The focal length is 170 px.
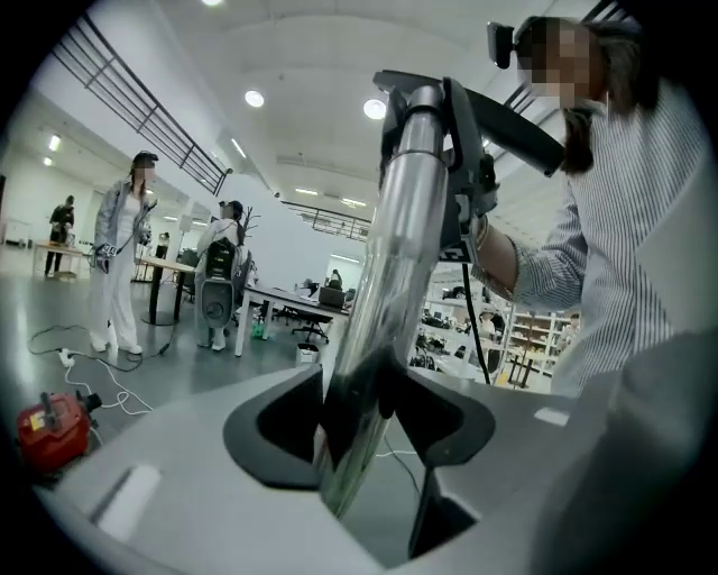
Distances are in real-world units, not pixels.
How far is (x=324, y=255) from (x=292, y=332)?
7.529ft

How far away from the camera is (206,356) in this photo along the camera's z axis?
1.27 m

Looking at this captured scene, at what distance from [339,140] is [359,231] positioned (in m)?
3.62

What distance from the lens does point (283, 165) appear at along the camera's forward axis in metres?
6.74

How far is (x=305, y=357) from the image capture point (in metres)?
1.62

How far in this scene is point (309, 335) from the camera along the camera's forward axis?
2.87 metres

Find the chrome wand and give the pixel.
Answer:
(387, 280)

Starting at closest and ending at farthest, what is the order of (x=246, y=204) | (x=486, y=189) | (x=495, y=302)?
(x=486, y=189) < (x=495, y=302) < (x=246, y=204)

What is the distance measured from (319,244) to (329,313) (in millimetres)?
3240

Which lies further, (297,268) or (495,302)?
(297,268)

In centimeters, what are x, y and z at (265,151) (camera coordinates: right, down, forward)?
(-403.2, -584.5, 567.8)

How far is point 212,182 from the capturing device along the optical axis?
3832 millimetres

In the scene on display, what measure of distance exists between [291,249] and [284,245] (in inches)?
8.43

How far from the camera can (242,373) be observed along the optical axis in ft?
4.18

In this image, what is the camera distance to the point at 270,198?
4091 millimetres

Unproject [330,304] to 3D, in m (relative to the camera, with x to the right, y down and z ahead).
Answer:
(-0.322, 0.226, 1.938)

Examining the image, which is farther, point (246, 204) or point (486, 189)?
point (246, 204)

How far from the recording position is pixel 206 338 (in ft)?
4.81
